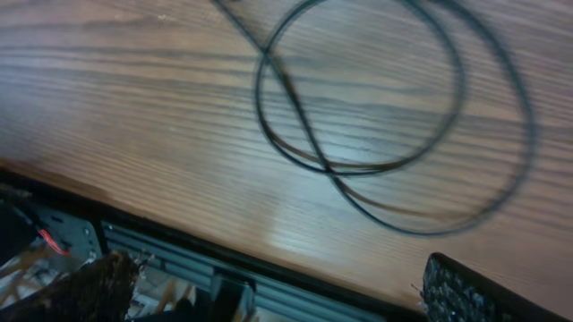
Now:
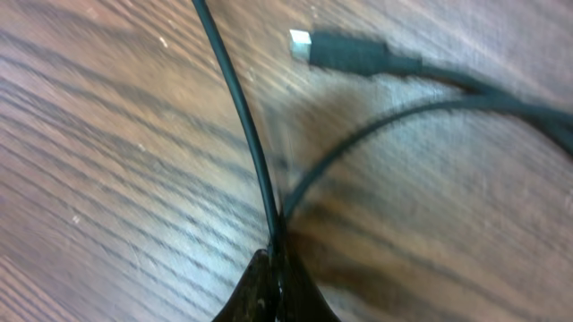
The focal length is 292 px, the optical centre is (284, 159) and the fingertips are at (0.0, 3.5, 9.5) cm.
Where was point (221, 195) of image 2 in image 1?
[229, 88]
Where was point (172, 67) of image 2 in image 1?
[173, 30]
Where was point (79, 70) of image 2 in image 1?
[130, 52]
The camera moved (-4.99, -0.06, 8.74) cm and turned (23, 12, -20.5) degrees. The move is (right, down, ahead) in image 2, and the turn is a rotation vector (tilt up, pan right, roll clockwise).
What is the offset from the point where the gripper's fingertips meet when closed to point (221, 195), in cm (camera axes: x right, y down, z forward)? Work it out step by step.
Same point in image 1: (229, 88)
Lens distortion: small
Corrected for the turn = (229, 88) rotated by (-23, -12, 20.5) degrees = (174, 178)
Shift in x = 174 - 221 = -47 px
Pixels from centre = 174 - 284 = -110 px
Depth = (focal length * move right - pixels from centre * move ahead) / shift = (292 * (-4.99) - (-110) * 8.74) / (-47) = (-1457.08 - (-961.4)) / (-47) = -495.68 / (-47) = 10.5 cm
Right of the camera = (x - centre x) * depth / focal length = (221 - 284) * 10.5 / 292 = -2.3 cm
Down from the camera = (y - centre y) * depth / focal length = (195 - 159) * 10.5 / 292 = 1.3 cm
From the fingertips = (right, down, depth) - fingertips = (-2.3, 1.3, 10.5) - (0.0, 3.5, 9.5) = (-2.3, -2.2, 1.0) cm
Would closing now pinch that exact spot? no
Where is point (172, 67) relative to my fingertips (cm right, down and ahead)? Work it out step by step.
Same point in image 1: (173, 30)
Lens distortion: small
Corrected for the turn = (173, 30) rotated by (-23, -12, 20.5) degrees = (147, 108)
Shift in y = 108 - 67 = 41 px
Pixels from centre = 108 - 159 = -51 px
Depth = (focal length * move down - pixels from centre * move ahead) / shift = (292 * (-0.06) - (-51) * 8.74) / 41 = (-17.52 - (-445.74)) / 41 = 428.22 / 41 = 10.4 cm
Right of the camera = (x - centre x) * depth / focal length = (172 - 284) * 10.4 / 292 = -4.0 cm
Down from the camera = (y - centre y) * depth / focal length = (67 - 159) * 10.4 / 292 = -3.3 cm
From the fingertips = (right, down, depth) - fingertips = (-4.0, -3.3, 10.4) - (0.0, 3.5, 9.5) = (-4.0, -6.8, 0.9) cm
Would closing now pinch that exact spot? no
